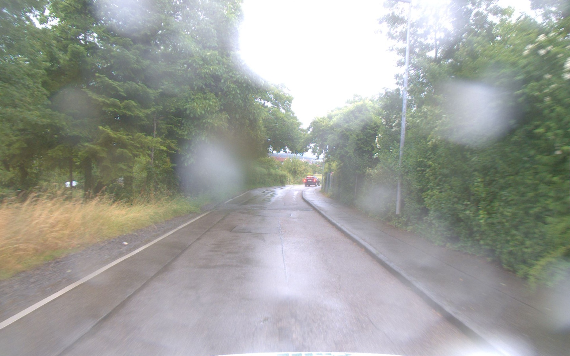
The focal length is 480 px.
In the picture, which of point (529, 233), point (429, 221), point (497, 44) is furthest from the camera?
point (429, 221)

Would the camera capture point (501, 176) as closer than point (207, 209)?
Yes

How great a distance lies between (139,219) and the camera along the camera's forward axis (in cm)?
1233

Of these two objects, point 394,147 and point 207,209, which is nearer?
point 394,147

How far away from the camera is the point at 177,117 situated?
19.5 m

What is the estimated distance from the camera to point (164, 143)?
700 inches

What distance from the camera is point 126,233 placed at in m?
11.8

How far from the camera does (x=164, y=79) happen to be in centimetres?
1774

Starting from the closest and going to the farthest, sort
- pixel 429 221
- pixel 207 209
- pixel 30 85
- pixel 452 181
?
pixel 452 181
pixel 429 221
pixel 30 85
pixel 207 209

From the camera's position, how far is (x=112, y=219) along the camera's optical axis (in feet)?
33.7

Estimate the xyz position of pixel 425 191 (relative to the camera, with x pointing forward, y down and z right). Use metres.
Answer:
(11.88, 0.39, 3.36)

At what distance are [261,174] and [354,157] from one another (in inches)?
1076

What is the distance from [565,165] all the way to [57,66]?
623 inches

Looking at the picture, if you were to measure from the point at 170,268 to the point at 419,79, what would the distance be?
950 centimetres

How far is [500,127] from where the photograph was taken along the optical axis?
292 inches

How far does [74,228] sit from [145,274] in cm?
329

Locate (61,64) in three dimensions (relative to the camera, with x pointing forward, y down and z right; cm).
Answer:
(1618, -355, -772)

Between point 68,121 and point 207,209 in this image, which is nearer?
point 68,121

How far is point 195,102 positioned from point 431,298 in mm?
14801

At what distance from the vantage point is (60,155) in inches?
604

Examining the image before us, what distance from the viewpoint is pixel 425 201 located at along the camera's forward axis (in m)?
11.9

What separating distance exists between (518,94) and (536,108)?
0.36 meters

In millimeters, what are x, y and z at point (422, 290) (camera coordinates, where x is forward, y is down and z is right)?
(6188, 1426, 1714)
